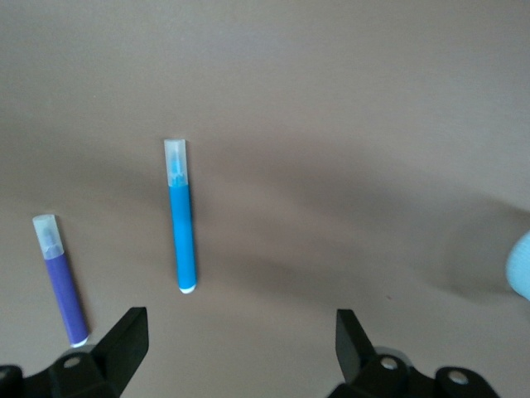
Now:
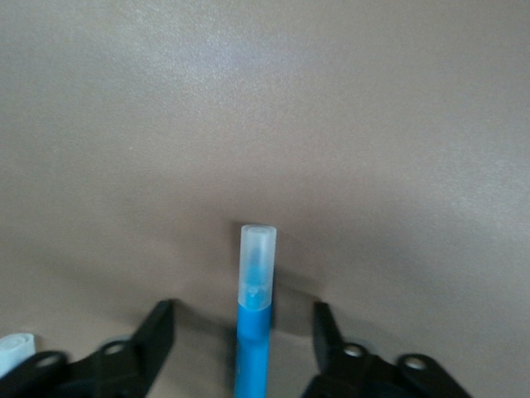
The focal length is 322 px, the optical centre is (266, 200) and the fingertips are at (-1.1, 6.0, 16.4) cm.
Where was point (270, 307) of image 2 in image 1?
[187, 187]
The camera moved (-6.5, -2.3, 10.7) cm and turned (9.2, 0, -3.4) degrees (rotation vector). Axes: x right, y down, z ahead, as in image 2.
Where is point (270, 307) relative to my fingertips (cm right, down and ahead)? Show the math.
In image 1: (187, 187)
Lens distortion: small
With the camera's turn undone = (187, 187) rotated by (-9.2, 0, 3.4) degrees = (186, 234)
Shift in x = 186 - 270 = -84 px
Pixels from centre = 186 - 266 = -80 px
Depth = (focal length · move right - pixels from centre · move ahead) / shift = (322 · (-6.5) - (-80) · 10.7) / (-84) = (-2093 - (-856)) / (-84) = -1237 / (-84) = 14.7 cm
Right of the camera = (x - centre x) · depth / focal length = (270 - 266) · 14.7 / 322 = 0.2 cm
Down from the camera = (y - centre y) · depth / focal length = (307 - 200) · 14.7 / 322 = 4.9 cm
From the fingertips = (right, down, depth) - fingertips = (0.2, 4.9, 14.7) - (-1.1, 6.0, 16.4) = (1.3, -1.1, -1.7) cm
Between the fingers? maybe
